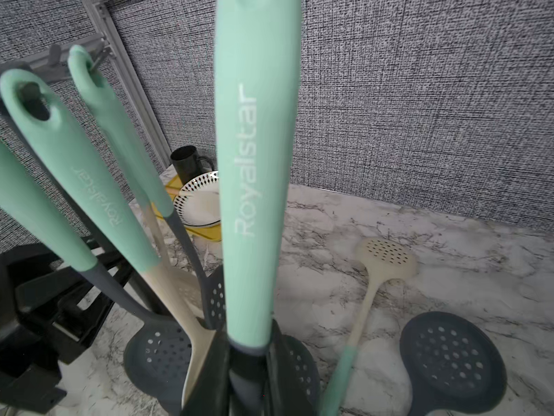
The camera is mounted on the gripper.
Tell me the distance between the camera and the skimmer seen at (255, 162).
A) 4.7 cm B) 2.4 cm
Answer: A) 4.7 cm
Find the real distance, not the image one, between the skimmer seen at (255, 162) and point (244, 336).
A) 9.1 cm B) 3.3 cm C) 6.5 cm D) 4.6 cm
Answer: D) 4.6 cm
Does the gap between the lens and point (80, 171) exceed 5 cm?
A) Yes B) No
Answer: A) Yes
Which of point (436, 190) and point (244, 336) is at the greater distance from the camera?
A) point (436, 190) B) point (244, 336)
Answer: A) point (436, 190)
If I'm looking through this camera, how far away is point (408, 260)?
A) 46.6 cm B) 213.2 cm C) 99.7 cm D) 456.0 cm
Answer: A) 46.6 cm
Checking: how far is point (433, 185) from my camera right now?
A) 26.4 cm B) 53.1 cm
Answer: B) 53.1 cm
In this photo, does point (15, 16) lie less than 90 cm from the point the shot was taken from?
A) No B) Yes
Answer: B) Yes
